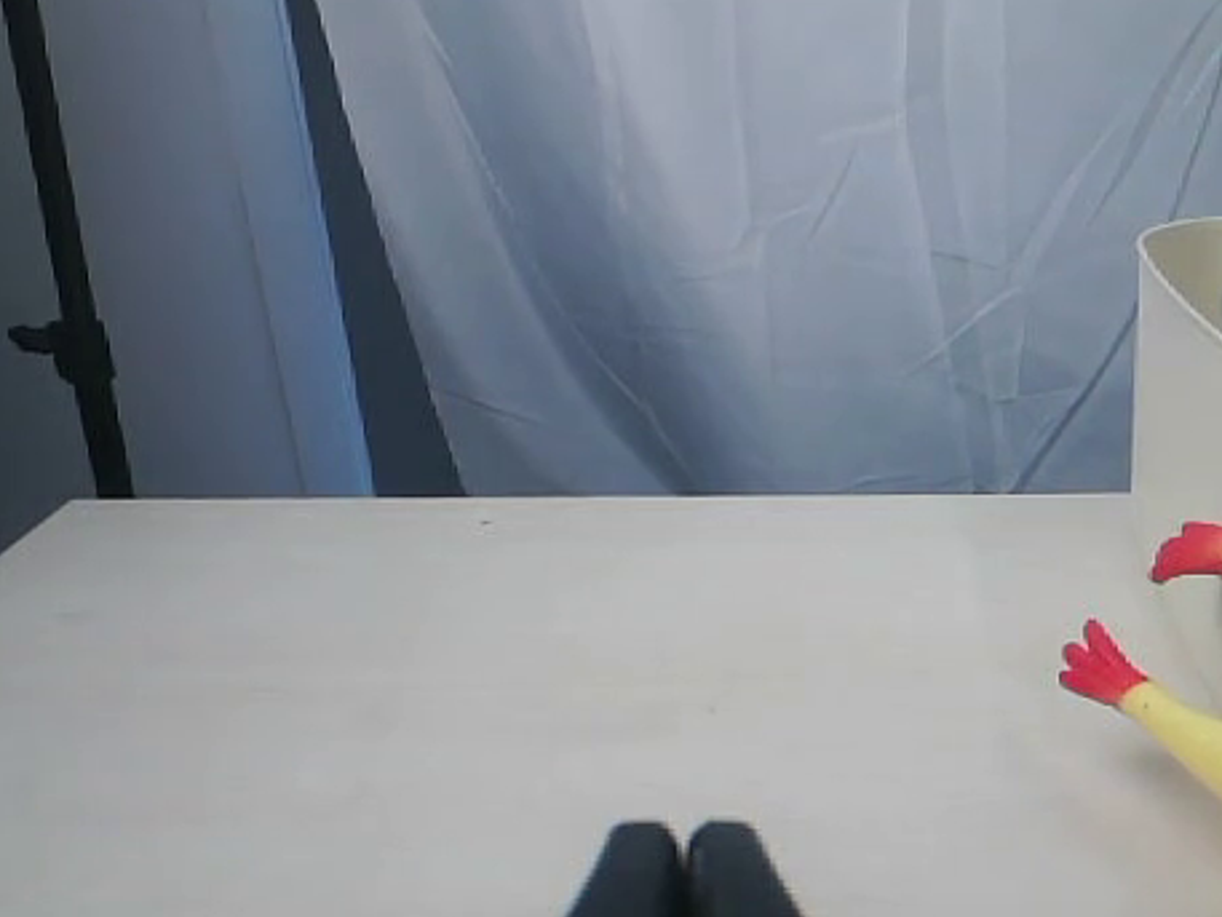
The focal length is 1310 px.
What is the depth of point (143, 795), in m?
0.487
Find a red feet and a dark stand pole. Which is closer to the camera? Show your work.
Red feet: at (1094, 675), depth: about 45.1 cm
Dark stand pole: at (78, 348), depth: about 80.5 cm
Compare the depths: 45.1 < 80.5
Closer: red feet
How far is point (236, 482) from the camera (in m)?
1.116
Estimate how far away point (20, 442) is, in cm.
110.5
